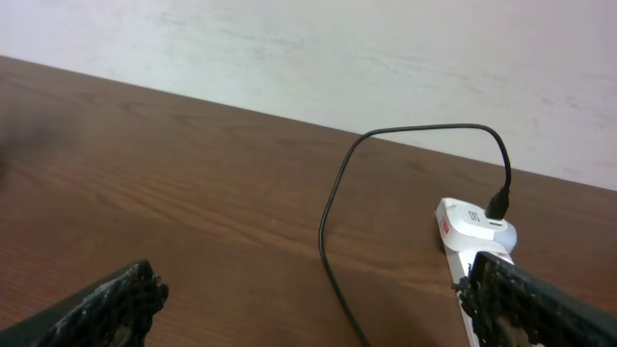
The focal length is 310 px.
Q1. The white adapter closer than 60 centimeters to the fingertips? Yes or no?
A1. yes

